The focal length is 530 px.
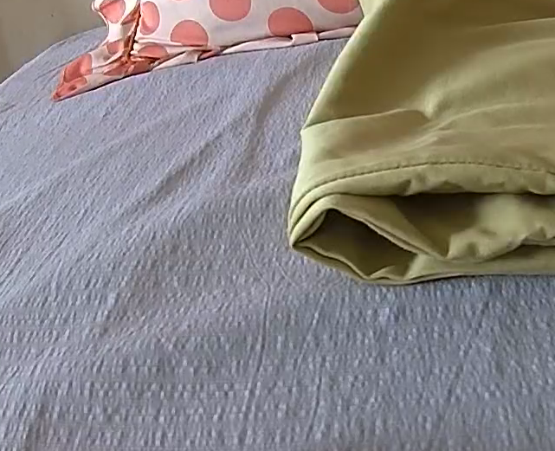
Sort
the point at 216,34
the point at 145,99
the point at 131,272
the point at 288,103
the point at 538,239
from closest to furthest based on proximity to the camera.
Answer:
1. the point at 538,239
2. the point at 131,272
3. the point at 288,103
4. the point at 145,99
5. the point at 216,34

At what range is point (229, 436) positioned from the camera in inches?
4.94

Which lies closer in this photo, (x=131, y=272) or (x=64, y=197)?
(x=131, y=272)

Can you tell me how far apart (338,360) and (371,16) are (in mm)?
173

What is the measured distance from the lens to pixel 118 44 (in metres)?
0.395

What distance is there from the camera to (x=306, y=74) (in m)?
0.303

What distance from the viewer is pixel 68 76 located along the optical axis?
0.393m

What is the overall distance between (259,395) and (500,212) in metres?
0.085

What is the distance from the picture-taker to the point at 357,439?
0.117 m

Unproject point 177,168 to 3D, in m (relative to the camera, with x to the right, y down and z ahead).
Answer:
(-0.046, -0.027, 0.239)

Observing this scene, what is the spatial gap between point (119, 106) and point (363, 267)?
0.754 feet

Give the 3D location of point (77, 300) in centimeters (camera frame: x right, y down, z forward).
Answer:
(-7.1, 2.3, 17.7)

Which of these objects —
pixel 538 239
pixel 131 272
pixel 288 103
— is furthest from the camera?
pixel 288 103

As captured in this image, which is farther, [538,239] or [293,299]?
[293,299]

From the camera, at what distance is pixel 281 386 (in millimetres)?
134

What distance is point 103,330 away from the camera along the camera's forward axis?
16.3cm

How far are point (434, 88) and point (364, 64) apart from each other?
0.033m

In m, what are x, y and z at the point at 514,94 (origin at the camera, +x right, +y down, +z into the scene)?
(0.100, -0.062, 0.215)

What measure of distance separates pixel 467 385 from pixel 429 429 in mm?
17

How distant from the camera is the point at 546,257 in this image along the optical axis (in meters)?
0.145

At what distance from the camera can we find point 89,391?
14.4cm

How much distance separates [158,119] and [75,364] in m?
0.170

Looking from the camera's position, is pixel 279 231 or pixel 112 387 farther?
pixel 279 231
